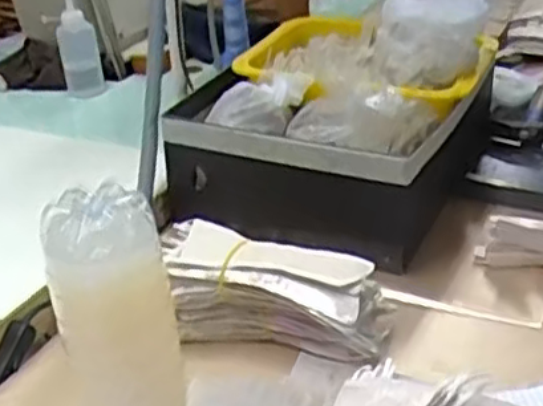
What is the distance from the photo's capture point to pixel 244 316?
0.624m

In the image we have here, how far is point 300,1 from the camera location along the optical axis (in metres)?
1.052

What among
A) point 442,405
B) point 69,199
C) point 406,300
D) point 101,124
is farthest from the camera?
point 101,124

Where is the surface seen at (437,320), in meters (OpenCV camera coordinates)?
(0.136, 0.096, 0.658)

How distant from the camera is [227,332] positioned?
63.4 centimetres

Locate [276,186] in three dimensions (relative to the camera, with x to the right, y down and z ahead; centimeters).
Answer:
(0.5, -1.5, 73.3)

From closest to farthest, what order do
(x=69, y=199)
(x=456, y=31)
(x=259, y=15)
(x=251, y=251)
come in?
(x=69, y=199) < (x=251, y=251) < (x=456, y=31) < (x=259, y=15)

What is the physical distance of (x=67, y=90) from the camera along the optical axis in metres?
1.057

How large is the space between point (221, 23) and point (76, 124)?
0.232 metres

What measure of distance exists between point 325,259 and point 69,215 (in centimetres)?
23.2

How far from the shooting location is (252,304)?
0.614m

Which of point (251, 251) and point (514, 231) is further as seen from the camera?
point (514, 231)

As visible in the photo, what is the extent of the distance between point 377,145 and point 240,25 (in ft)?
1.388

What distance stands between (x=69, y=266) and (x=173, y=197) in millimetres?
372

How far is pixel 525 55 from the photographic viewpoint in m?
1.144

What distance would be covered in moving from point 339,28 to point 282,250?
409mm

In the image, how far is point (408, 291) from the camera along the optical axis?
0.695 meters

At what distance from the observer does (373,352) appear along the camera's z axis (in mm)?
603

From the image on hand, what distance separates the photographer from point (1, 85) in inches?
43.11

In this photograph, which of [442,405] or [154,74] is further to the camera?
[154,74]

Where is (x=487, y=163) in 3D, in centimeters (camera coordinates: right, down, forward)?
(22.3, -4.1, 83.0)

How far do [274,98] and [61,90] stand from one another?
38.5 cm

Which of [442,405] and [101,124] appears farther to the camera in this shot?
[101,124]
